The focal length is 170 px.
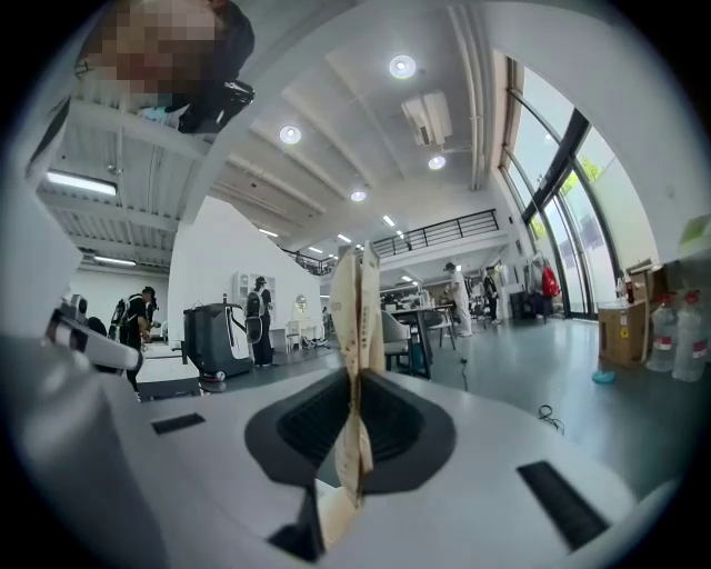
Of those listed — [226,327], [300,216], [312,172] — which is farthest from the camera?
[300,216]

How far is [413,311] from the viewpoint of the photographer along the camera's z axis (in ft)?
5.504

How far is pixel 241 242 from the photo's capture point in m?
3.550

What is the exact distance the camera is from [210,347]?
177.0cm

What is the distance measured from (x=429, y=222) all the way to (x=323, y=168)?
4561 mm

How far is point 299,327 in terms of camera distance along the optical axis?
419.1cm

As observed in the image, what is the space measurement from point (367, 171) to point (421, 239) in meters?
3.411

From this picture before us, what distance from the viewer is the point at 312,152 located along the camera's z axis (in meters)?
4.898

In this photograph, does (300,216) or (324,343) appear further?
(300,216)

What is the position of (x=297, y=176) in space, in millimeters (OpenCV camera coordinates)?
(-2468, -4467, 5843)

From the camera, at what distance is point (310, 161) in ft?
17.105

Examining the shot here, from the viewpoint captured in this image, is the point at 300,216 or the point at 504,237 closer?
the point at 504,237

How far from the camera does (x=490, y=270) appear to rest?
4.989 m

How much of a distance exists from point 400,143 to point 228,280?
6413 mm

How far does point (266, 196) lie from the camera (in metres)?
6.527

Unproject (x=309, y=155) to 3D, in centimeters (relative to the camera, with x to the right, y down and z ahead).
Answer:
(-174.8, -471.5, 497.6)

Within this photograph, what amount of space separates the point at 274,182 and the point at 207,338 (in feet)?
21.001

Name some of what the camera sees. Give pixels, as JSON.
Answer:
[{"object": "thin flat cream strip", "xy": [358, 311]}]
